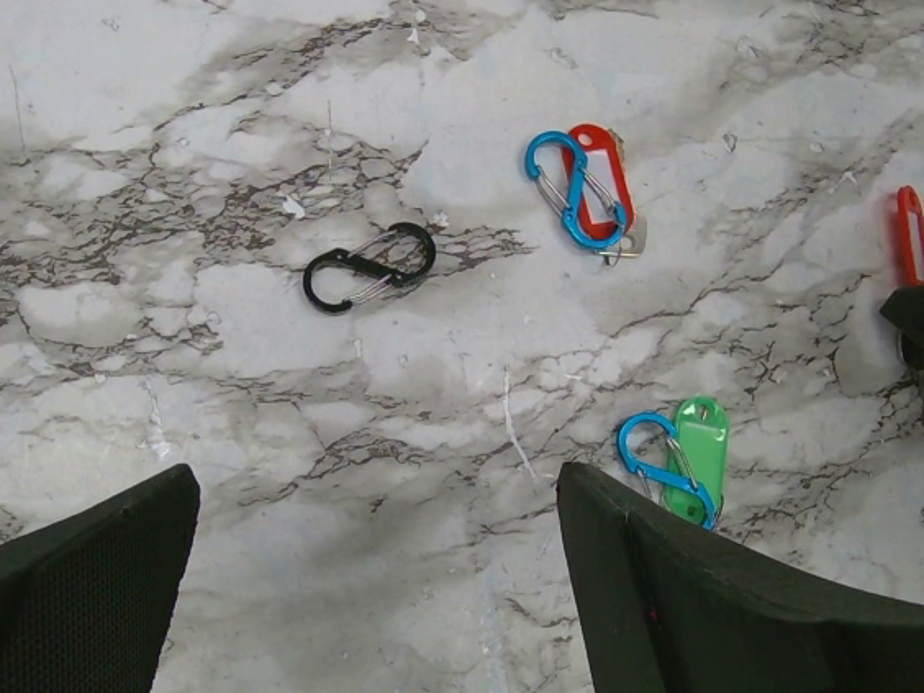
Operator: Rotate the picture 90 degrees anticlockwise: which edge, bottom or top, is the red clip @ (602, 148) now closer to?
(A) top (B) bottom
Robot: (A)
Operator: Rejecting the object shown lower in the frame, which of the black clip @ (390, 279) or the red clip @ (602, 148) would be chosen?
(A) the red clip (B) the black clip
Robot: (A)
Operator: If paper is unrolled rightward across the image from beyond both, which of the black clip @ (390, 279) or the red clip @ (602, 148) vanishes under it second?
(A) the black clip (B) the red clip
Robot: (B)
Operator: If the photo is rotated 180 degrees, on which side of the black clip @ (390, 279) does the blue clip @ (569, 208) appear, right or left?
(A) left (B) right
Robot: (A)
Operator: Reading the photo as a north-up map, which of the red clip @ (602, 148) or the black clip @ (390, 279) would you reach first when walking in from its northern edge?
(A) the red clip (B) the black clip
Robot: (A)
